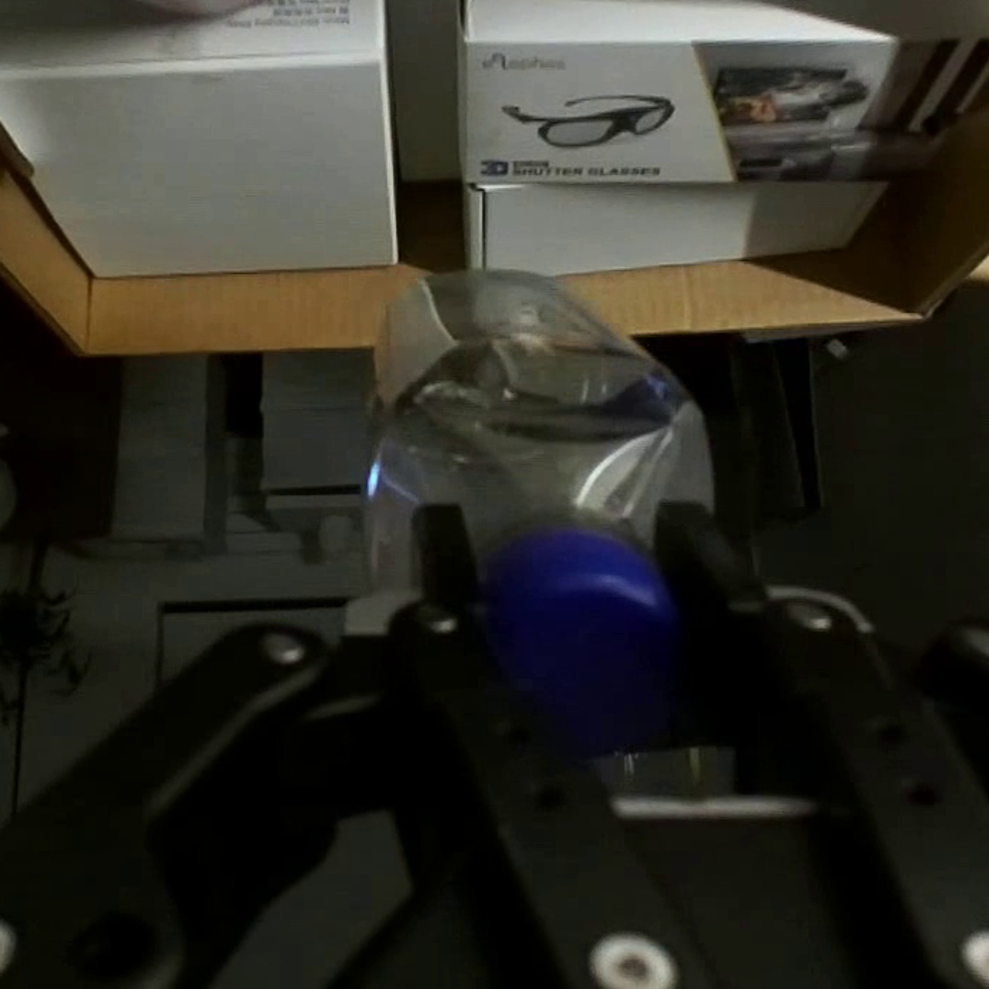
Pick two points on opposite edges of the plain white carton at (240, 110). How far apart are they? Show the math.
Physical size: about 13.7 cm
Endpoints: (1, 120), (386, 104)
Size in the image = sqrt((386 - 1)^2 + (120 - 104)^2) = 385 px
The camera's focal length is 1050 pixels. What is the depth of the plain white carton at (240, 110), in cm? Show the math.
Distance from the camera = focal length * physical size / size in the image = 1050 * 13.7 / 385 = 37.4 cm
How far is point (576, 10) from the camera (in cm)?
34.7
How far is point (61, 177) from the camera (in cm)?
41.1
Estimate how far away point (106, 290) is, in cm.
49.8
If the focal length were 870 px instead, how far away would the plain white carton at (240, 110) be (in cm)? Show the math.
Distance from the camera = focal length * physical size / size in the image = 870 * 13.7 / 385 = 31.0 cm
